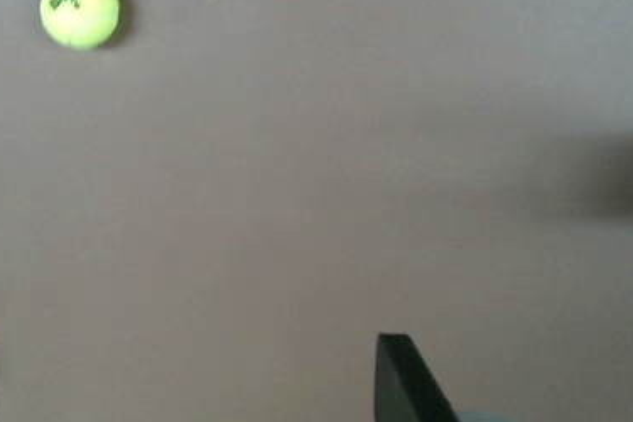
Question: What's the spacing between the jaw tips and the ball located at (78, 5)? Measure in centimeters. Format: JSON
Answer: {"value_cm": 44.2}

